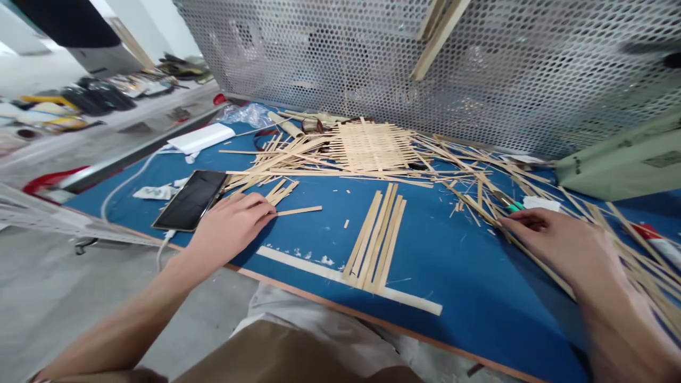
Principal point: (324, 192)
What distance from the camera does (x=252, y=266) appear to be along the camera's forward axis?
0.864ft

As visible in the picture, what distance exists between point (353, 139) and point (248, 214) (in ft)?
1.127

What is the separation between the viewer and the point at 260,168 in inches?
14.81

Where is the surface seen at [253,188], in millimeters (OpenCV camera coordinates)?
(-151, -11, 356)

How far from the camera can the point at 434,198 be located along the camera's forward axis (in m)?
0.363

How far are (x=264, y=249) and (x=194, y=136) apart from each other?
414 mm

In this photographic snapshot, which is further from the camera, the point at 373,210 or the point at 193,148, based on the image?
the point at 193,148

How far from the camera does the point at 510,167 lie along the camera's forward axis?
0.438 m

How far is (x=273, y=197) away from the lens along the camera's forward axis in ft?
1.099

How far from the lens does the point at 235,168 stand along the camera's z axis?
15.31 inches

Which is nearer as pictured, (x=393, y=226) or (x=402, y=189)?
(x=393, y=226)

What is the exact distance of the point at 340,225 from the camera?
0.312 m

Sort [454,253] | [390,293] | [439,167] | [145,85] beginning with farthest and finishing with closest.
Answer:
[145,85], [439,167], [454,253], [390,293]

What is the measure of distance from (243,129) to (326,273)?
543mm

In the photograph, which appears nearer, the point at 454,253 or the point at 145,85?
the point at 454,253

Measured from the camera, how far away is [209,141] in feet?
1.403

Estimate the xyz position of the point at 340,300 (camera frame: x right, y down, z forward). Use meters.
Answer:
(0.022, 0.203, 0.236)

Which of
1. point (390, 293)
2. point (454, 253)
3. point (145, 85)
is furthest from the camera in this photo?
point (145, 85)

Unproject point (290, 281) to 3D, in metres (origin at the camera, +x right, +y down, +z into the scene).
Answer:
(-0.052, 0.176, 0.249)

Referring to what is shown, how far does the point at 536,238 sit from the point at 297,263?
36.4cm

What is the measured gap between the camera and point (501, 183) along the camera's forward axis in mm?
408

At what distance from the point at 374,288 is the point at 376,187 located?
23.9cm

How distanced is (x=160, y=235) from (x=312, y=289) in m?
0.279
